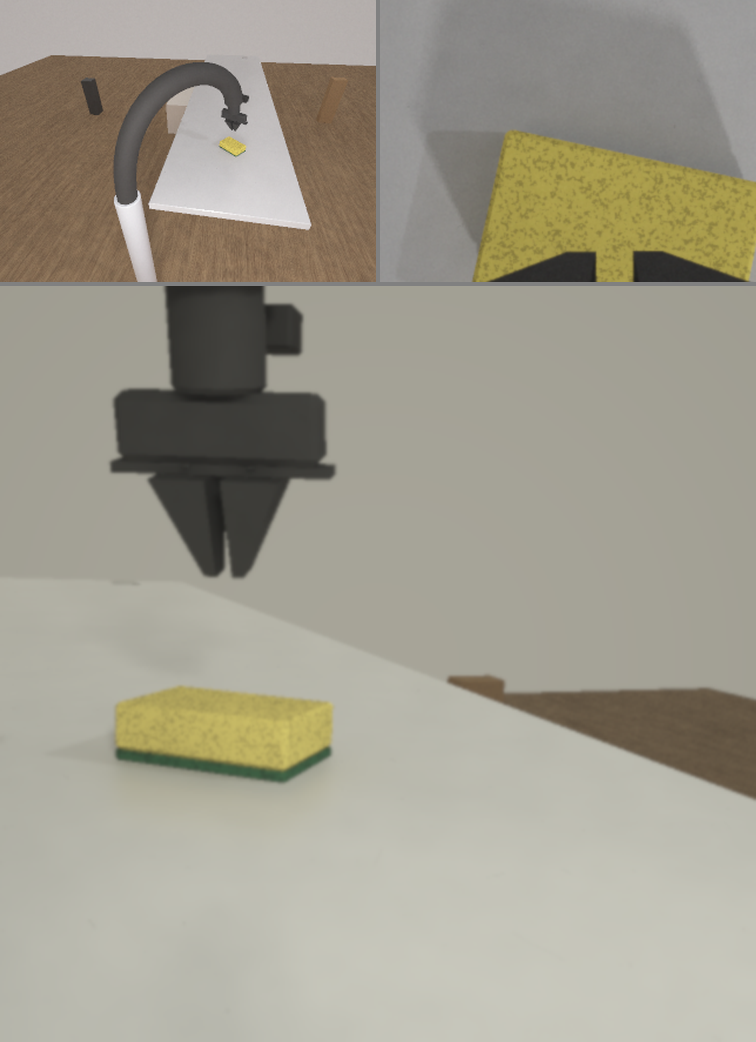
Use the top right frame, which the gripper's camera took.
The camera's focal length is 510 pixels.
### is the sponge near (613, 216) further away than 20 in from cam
No

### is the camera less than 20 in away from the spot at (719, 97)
Yes

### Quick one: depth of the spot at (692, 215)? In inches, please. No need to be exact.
7 in

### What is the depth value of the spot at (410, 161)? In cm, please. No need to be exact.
23 cm

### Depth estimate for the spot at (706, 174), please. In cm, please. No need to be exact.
19 cm

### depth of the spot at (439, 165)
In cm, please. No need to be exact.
23 cm

